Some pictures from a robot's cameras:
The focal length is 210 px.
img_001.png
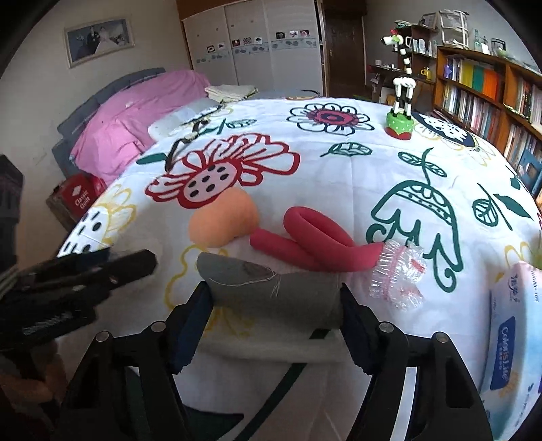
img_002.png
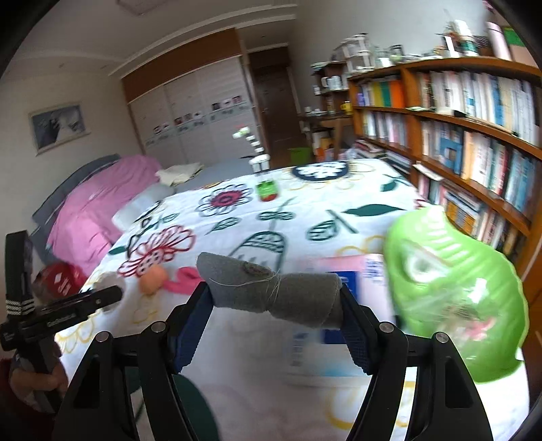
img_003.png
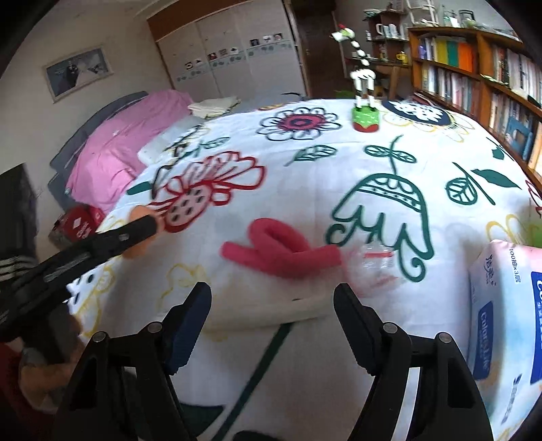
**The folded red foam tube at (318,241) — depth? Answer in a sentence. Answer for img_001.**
The camera depth at the folded red foam tube at (318,241) is 13.1 cm.

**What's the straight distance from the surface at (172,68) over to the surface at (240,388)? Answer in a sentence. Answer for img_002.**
Measured point to point, the surface at (172,68) and the surface at (240,388) are 421.0 cm apart.

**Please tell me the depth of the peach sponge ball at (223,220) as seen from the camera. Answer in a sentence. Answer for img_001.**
The estimated depth of the peach sponge ball at (223,220) from the camera is 14.2 cm.

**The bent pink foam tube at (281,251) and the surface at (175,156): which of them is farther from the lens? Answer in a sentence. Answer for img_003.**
Of the bent pink foam tube at (281,251) and the surface at (175,156), the more remote from the camera is the surface at (175,156).

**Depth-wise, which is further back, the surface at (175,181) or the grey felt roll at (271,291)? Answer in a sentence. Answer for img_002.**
Depth comparison of the surface at (175,181) and the grey felt roll at (271,291): the farther is the surface at (175,181).

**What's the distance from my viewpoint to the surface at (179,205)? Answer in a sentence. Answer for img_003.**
Along the camera's viewing axis, the surface at (179,205) is 25.2 cm out.

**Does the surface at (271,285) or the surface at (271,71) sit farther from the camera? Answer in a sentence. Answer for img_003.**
Looking at the surface at (271,285) and the surface at (271,71), the one further back is the surface at (271,71).

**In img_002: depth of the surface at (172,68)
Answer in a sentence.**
The z-distance from the camera to the surface at (172,68) is 254.8 cm.

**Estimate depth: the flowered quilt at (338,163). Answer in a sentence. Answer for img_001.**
The flowered quilt at (338,163) has a depth from the camera of 21.4 cm.

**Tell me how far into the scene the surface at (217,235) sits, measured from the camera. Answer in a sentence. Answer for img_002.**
The distance from the camera to the surface at (217,235) is 37.6 cm.

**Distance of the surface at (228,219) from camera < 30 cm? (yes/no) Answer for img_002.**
no

